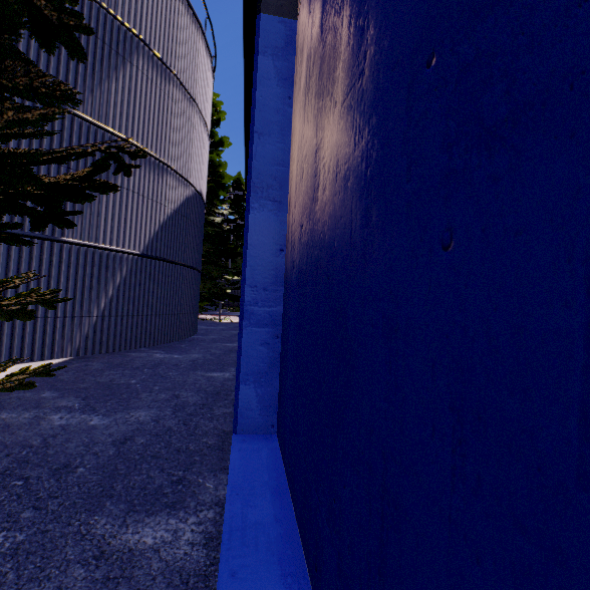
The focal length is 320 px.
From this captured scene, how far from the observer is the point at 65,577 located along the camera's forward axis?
1.85 m

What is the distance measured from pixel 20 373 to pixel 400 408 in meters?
3.59

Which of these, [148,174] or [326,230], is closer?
[326,230]

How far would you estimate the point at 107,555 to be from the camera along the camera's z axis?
6.60 ft

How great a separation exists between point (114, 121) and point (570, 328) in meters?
10.8

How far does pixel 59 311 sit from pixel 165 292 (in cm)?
334

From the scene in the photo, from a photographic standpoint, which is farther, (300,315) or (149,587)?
(300,315)

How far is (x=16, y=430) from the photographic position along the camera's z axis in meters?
3.71

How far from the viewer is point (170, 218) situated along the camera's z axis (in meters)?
10.8

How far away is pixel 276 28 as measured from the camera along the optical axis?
3862 millimetres

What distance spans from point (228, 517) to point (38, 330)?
24.3ft

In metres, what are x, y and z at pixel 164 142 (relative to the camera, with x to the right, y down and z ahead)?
(-4.21, -4.91, 10.34)

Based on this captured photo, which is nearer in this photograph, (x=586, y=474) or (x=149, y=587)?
(x=586, y=474)

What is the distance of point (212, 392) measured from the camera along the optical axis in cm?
549

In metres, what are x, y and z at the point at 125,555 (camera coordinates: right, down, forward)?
(-1.02, 1.57, 2.02)

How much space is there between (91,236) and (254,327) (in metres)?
6.78

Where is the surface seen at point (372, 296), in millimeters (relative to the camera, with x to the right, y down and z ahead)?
(272, 4, 1109)

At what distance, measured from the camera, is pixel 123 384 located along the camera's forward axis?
5.76 m

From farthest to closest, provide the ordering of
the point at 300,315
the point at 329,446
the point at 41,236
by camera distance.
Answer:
1. the point at 41,236
2. the point at 300,315
3. the point at 329,446

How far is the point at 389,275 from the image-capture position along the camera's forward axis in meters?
0.98

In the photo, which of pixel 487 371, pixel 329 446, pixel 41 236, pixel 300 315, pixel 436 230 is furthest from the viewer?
pixel 41 236

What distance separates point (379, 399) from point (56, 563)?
7.40 feet

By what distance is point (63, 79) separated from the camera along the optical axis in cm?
760
